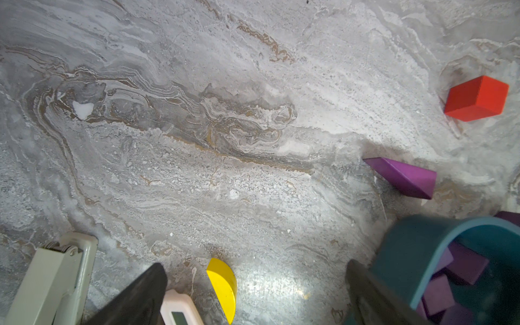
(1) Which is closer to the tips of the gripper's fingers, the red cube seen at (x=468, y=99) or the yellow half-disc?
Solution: The yellow half-disc.
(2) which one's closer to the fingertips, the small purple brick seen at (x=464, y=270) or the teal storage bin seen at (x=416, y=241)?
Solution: The teal storage bin.
